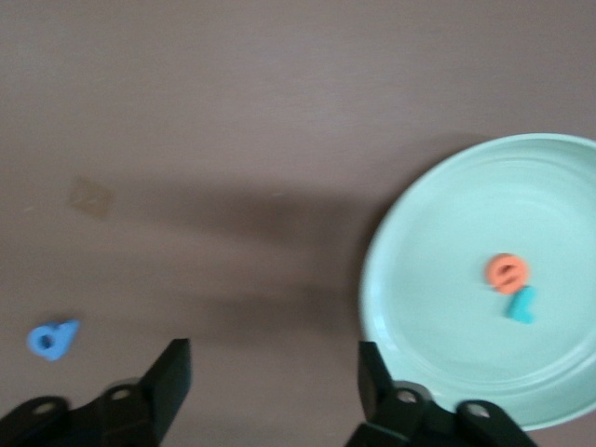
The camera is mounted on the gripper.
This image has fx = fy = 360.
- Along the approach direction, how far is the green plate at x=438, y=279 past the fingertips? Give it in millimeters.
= 80
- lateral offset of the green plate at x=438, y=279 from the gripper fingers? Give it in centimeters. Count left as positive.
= -10.5
